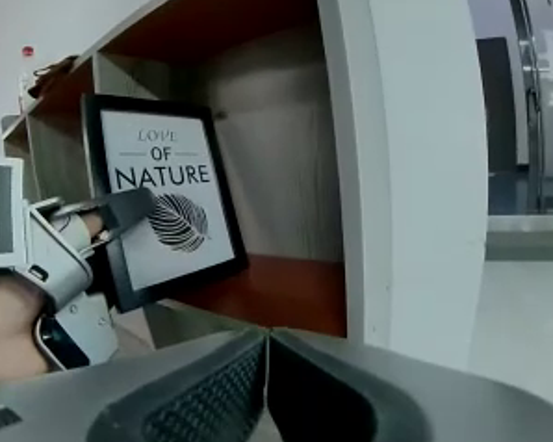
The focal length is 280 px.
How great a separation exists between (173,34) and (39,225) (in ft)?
0.751

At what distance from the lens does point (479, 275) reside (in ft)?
0.814

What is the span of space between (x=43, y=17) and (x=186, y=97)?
2.288 ft

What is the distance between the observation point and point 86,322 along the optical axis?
0.158 m

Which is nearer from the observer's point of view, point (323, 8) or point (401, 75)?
point (323, 8)

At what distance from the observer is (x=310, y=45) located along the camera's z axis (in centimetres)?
26.2

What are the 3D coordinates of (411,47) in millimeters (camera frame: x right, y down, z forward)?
(127, -158, 218)

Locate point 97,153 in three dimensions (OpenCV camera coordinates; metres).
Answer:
(-0.161, -0.059, 0.219)

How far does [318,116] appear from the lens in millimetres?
282

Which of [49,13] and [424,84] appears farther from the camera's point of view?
[49,13]

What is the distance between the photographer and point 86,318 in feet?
0.521

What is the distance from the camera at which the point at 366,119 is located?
0.548ft

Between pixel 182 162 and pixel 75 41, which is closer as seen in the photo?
pixel 182 162

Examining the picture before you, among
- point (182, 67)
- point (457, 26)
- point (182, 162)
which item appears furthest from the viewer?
point (182, 67)

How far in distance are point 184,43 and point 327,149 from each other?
0.203m

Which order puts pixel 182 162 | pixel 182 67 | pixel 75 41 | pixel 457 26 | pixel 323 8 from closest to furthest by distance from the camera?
1. pixel 323 8
2. pixel 457 26
3. pixel 182 162
4. pixel 182 67
5. pixel 75 41

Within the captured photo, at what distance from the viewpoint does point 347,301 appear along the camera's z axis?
174 millimetres

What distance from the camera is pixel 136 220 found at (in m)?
0.210

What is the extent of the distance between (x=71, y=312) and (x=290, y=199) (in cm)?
24.4

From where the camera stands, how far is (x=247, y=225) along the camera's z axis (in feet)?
1.206

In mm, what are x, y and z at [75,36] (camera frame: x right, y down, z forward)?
(-449, -405, 457)

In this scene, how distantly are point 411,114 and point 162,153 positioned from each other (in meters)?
0.249

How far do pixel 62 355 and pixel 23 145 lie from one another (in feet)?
2.559
